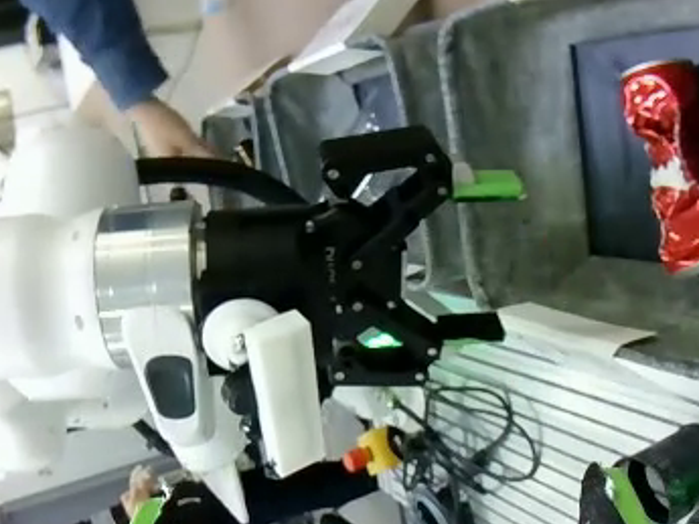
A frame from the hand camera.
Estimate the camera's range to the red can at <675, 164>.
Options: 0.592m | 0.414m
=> 0.414m
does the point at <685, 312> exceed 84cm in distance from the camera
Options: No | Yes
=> No
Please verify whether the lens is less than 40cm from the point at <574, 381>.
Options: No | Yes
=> No
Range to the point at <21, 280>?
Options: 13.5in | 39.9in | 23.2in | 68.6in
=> 13.5in
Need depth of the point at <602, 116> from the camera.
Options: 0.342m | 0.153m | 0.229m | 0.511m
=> 0.511m
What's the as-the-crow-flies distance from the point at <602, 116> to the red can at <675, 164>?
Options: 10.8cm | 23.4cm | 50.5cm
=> 10.8cm
